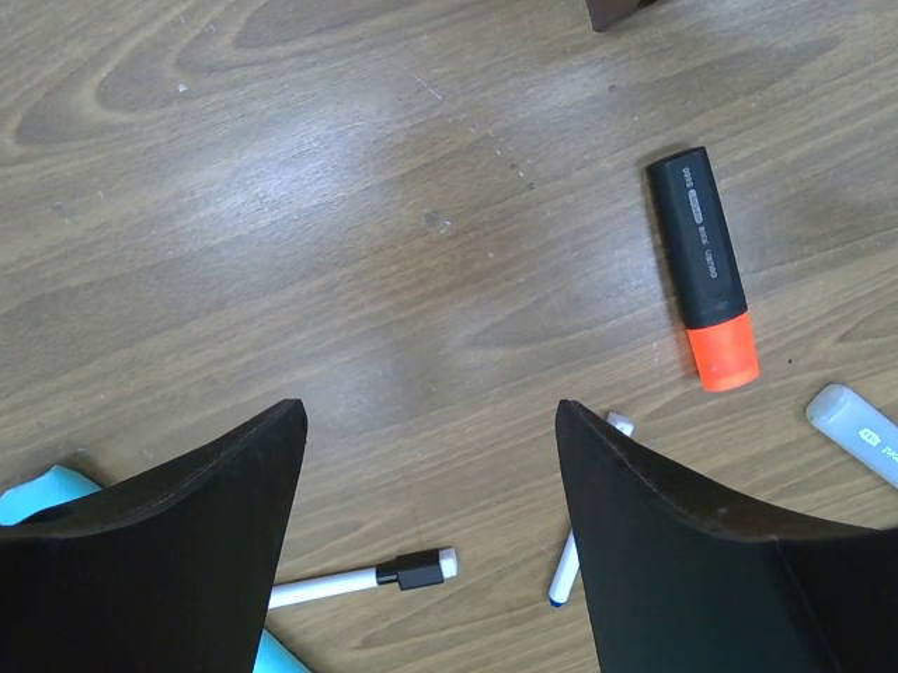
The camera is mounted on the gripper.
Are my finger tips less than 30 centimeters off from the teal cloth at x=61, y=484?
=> yes
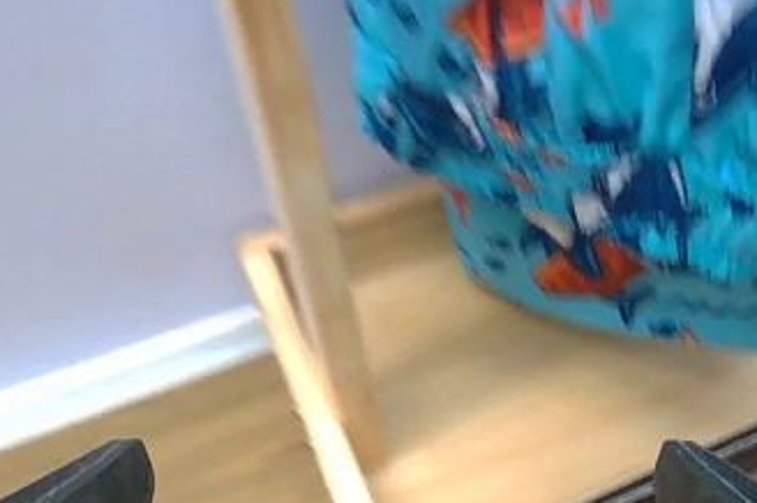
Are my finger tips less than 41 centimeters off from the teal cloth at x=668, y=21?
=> yes
